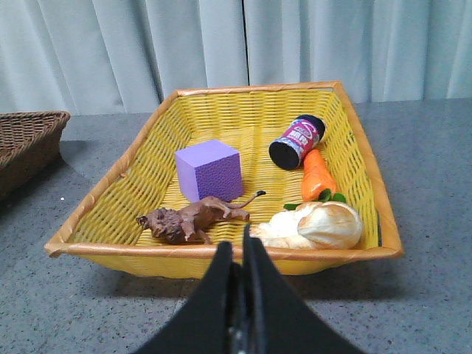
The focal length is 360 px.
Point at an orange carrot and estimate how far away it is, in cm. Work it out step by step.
Position in the image: (317, 180)
Endpoints: (304, 175), (330, 175)
Apparent size = 330 - 304 = 26 px
Real size ≈ 3.1 cm
Depth = focal length × real size / apparent size = 360 × 3.1 / 26 = 42.9 cm
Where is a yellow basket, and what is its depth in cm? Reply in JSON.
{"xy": [245, 117], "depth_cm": 62.1}
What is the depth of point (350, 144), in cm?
42.9
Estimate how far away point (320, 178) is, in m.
0.399
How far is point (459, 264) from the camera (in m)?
0.334
